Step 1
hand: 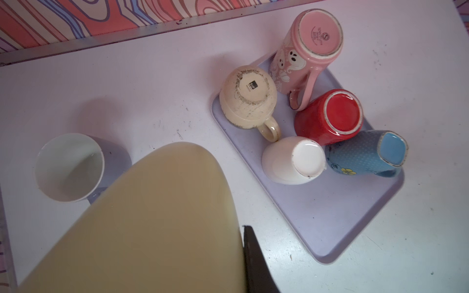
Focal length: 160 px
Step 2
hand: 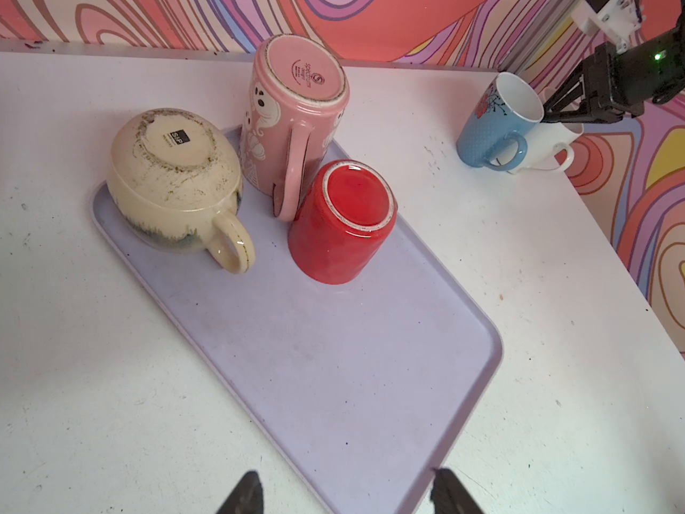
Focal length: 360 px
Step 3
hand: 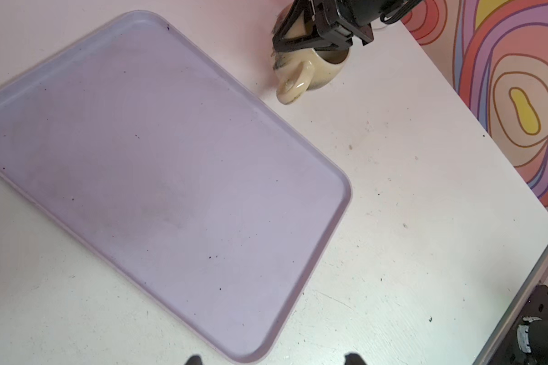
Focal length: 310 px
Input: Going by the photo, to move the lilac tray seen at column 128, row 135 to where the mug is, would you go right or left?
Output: Right.
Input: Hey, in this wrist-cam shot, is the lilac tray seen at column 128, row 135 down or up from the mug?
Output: Down.
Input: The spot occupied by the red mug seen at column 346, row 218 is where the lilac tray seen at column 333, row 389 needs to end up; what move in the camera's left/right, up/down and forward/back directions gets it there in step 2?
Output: 13 mm to the right, 143 mm up and 25 mm back.
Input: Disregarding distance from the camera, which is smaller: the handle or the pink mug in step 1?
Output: The handle.
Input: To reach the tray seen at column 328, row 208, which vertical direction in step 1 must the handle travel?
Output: Down.
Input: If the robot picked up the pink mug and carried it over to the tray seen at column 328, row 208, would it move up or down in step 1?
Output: Down.
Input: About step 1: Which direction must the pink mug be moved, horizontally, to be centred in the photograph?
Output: Left.
